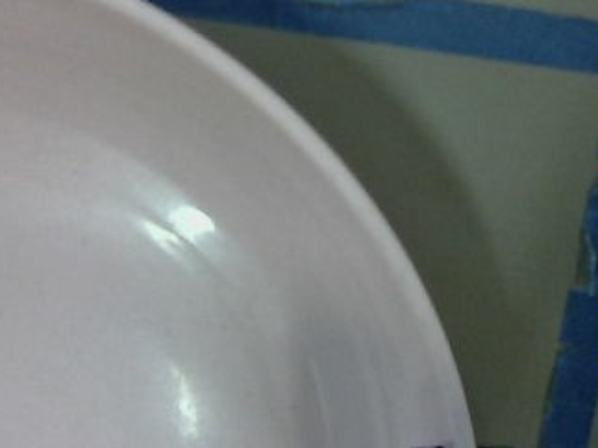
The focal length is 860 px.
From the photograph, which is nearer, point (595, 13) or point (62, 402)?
point (595, 13)

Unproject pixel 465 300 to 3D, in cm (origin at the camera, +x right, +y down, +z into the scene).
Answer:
(3.3, 1.5, 16.6)

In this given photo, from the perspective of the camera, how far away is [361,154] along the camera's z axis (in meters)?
0.161

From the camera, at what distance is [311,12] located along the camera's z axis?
15.4 cm

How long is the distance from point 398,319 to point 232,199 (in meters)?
0.037

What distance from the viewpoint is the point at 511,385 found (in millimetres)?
170

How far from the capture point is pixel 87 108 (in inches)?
6.07

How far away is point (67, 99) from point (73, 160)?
1.2 cm

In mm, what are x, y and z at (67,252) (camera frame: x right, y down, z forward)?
(-43, 5, 167)

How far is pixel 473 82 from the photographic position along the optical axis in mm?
154

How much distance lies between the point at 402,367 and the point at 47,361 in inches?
2.73

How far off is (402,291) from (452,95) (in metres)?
0.037

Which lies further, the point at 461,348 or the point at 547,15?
the point at 461,348

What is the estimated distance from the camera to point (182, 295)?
0.166 metres

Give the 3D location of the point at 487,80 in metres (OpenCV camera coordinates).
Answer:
(0.034, -0.026, 0.153)

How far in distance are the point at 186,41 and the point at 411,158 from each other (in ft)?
0.153

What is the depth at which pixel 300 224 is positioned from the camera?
15.2 centimetres

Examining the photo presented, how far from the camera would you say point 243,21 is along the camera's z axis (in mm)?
157

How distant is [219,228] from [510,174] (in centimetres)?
5.5

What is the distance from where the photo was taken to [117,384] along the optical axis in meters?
0.173
